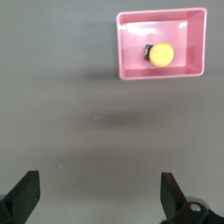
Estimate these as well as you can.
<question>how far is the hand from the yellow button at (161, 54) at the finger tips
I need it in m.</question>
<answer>0.235m</answer>
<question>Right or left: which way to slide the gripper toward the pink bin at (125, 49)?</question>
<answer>Right</answer>
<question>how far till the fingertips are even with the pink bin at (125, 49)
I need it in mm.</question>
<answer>263mm</answer>
